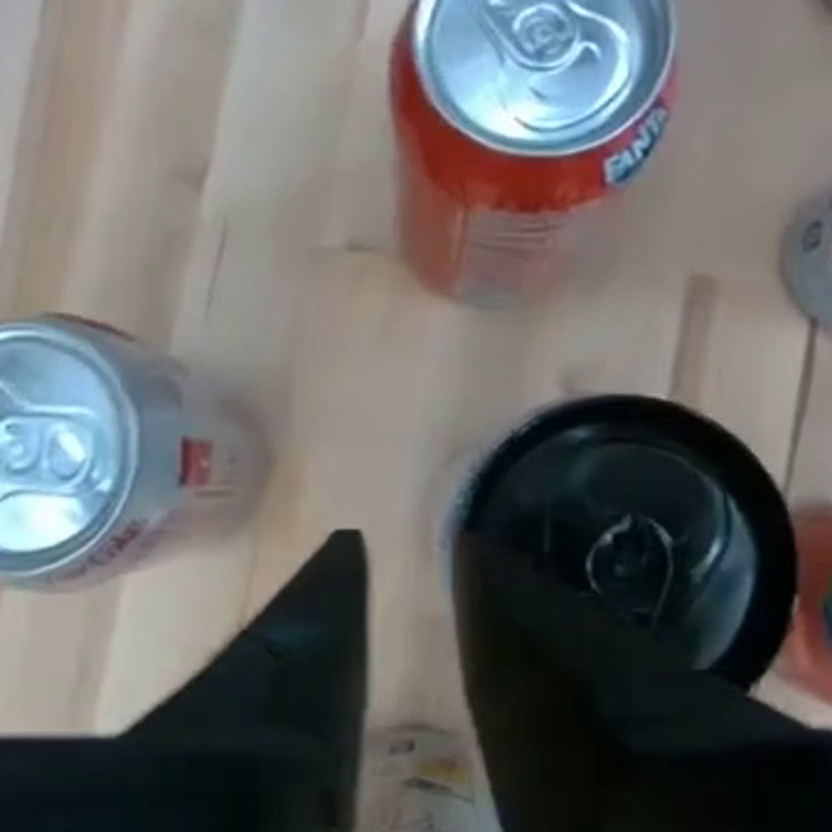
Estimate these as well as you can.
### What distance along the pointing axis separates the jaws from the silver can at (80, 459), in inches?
That'd be 2.5 inches.

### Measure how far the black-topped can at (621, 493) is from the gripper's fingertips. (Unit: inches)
It's 1.5 inches.

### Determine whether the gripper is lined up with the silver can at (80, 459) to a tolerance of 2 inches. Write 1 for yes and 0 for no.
0

